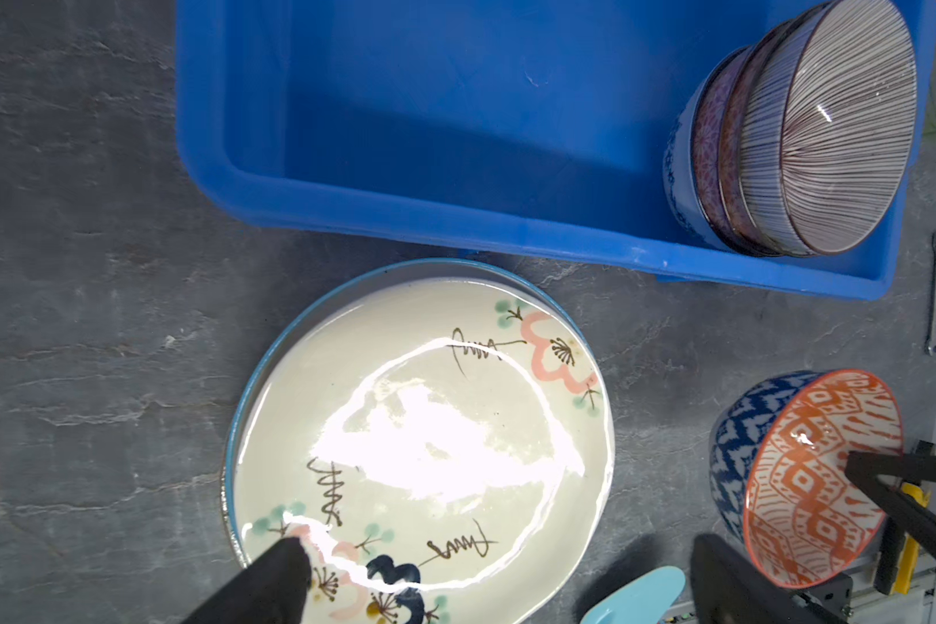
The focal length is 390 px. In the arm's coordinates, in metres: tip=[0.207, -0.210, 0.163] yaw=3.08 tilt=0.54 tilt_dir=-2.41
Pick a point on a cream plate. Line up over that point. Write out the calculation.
Cream plate: at (423, 430)
Where the gripper would land: (396, 420)
Offset right in the picture: about 0.015 m
Offset up in the picture: about -0.006 m
Picture right, in the arm's axes = (cos(yaw), sin(yaw)) = (cos(3.08), sin(3.08)) = (-0.998, 0.062)
Picture up, in the arm's axes = (-sin(yaw), cos(yaw)) = (-0.062, -0.998)
Move = offset right * picture right + offset up * picture up = 0.015 * (-0.998, 0.062) + (-0.006) * (-0.062, -0.998) = (-0.015, 0.007) m
Target = tip + move = (0.207, -0.210) + (-0.015, 0.007) = (0.192, -0.203) m
Distance to move = sqrt((-0.015)^2 + 0.007^2) = 0.017 m
Lined up before moving (within 0.02 m)? 0.017 < 0.02, so yes
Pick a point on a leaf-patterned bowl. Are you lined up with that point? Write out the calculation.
Leaf-patterned bowl: at (803, 519)
Where the gripper would land: (396, 420)
Offset right in the picture: about 0.240 m
Offset up in the picture: about -0.070 m
Picture right, in the arm's axes = (cos(yaw), sin(yaw)) = (cos(3.08), sin(3.08)) = (-0.998, 0.062)
Picture up, in the arm's axes = (-sin(yaw), cos(yaw)) = (-0.062, -0.998)
Move = offset right * picture right + offset up * picture up = 0.240 * (-0.998, 0.062) + (-0.070) * (-0.062, -0.998) = (-0.235, 0.085) m
Target = tip + move = (0.207, -0.210) + (-0.235, 0.085) = (-0.028, -0.125) m
Distance to move = sqrt((-0.235)^2 + 0.085^2) = 0.250 m
Lined up (within 0.02 m)? 0.250 >= 0.02, so no
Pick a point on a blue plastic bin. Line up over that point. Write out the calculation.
Blue plastic bin: at (454, 123)
Where the gripper would land: (396, 420)
Offset right in the picture: about 0.041 m
Offset up in the picture: about 0.155 m
Picture right, in the arm's axes = (cos(yaw), sin(yaw)) = (cos(3.08), sin(3.08)) = (-0.998, 0.062)
Picture up, in the arm's axes = (-sin(yaw), cos(yaw)) = (-0.062, -0.998)
Move = offset right * picture right + offset up * picture up = 0.041 * (-0.998, 0.062) + 0.155 * (-0.062, -0.998) = (-0.051, -0.152) m
Target = tip + move = (0.207, -0.210) + (-0.051, -0.152) = (0.156, -0.362) m
Distance to move = sqrt((-0.051)^2 + (-0.152)^2) = 0.160 m
Lined up before moving (within 0.02 m)? 0.160 >= 0.02, so no
